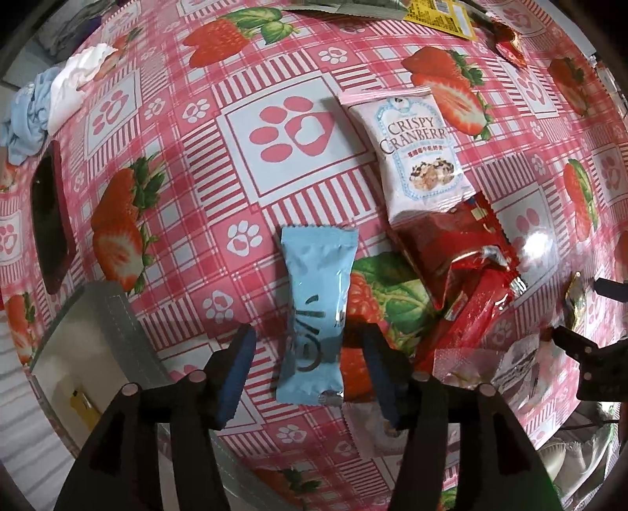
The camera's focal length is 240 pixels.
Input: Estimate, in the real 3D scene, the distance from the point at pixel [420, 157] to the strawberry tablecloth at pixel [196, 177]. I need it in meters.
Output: Looks like 0.121 meters.
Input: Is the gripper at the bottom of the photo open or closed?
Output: The gripper is open, with a gap between its two black fingers.
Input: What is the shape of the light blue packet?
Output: The light blue packet is an elongated rectangle.
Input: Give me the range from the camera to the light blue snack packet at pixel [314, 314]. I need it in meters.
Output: It's 0.114 meters away.
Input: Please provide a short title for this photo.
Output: Assorted Snacks on a Patterned Tablecloth
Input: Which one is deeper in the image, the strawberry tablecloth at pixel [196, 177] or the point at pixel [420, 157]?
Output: It's the strawberry tablecloth.
